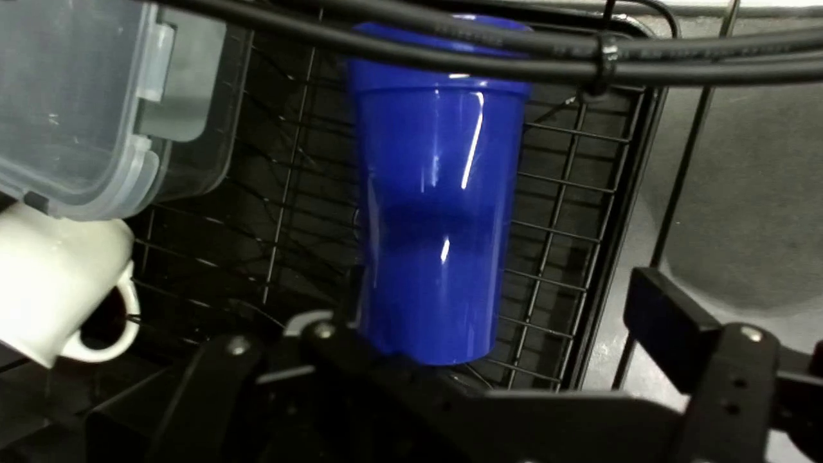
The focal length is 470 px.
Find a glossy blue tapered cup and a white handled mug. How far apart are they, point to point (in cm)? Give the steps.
Glossy blue tapered cup: pixel (440, 193), depth: about 20.9 cm
White handled mug: pixel (58, 276), depth: about 29.1 cm
Difference across the image: about 23.4 cm
Depth difference = 29.1 - 20.9 = 8.2 cm
Straight-line distance = sqrt(difference across the image^2 + depth difference^2) = sqrt(23.4^2 + 8.2^2) = 24.8 cm
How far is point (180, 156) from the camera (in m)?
0.218
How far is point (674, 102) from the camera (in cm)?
28.5
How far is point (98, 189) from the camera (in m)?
0.200
